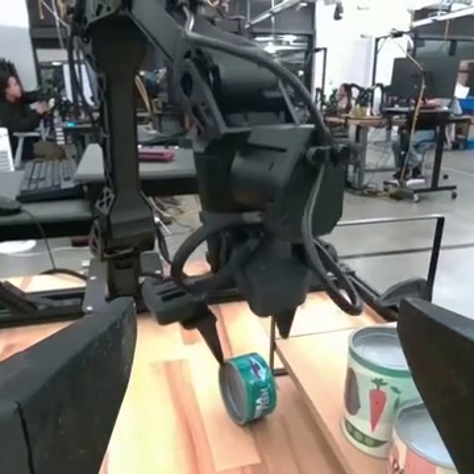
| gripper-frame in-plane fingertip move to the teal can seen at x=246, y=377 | 0.001 metres right, 0.213 metres down |
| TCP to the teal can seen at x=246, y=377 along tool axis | 0.242 metres |
